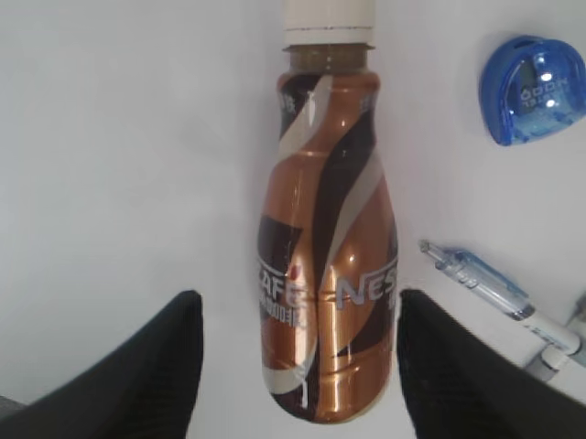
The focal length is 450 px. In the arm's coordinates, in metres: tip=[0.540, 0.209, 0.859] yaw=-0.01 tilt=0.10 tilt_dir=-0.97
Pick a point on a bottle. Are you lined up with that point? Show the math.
Bottle: at (328, 230)
Where the gripper would land: (294, 239)
Error right in the image ≈ 0.011 m
Error up in the image ≈ 0.004 m
Image right, in the arm's axes = (cos(yaw), sin(yaw)) = (cos(-0.01), sin(-0.01)) = (1.000, -0.010)
Image up, in the arm's axes = (-sin(yaw), cos(yaw)) = (0.010, 1.000)
Move = error right × image right + error up × image up = 0.011 × (1.000, -0.010) + 0.004 × (0.010, 1.000) = (0.011, 0.004) m
New position = tip + move = (0.540, 0.209) + (0.011, 0.004) = (0.551, 0.213) m
Distance to move = √(0.011² + 0.004²) = 0.012 m
Lined up (within 0.02 m)? 0.012 < 0.02, so yes
